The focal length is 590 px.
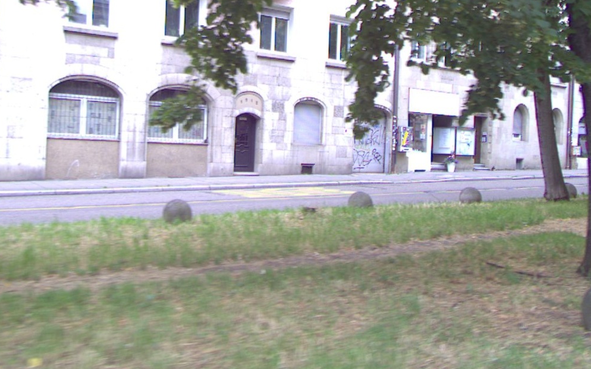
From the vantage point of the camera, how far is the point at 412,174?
23076mm

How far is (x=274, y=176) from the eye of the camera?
63.8 feet

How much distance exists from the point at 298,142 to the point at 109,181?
338 inches

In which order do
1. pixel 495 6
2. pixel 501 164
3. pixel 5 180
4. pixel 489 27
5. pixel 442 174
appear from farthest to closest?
pixel 501 164 > pixel 442 174 > pixel 5 180 > pixel 489 27 > pixel 495 6

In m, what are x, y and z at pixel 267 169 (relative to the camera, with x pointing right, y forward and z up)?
(-1.04, 21.63, 0.54)

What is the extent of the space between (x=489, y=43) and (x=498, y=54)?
14 cm

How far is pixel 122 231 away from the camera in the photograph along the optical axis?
7.77 metres

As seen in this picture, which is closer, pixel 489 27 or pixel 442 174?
pixel 489 27

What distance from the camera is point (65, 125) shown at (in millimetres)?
17574

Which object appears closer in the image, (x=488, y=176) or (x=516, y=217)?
(x=516, y=217)

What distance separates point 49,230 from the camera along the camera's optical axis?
286 inches

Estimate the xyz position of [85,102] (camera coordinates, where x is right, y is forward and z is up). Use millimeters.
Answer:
(-6635, 17848, 2471)

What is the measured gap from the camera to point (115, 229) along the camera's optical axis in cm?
792

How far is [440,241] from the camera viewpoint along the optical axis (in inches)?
312

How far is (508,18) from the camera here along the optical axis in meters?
4.96

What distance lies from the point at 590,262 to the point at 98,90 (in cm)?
1559

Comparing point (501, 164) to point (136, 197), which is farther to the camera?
point (501, 164)

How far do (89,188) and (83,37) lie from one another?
495cm

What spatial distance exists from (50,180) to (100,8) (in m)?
6.08

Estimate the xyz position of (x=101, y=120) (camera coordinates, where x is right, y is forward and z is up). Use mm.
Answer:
(-6244, 18215, 1951)

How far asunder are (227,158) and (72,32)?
22.0 ft

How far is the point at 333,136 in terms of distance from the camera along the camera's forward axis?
23516mm

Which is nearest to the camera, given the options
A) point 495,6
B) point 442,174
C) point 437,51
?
point 495,6
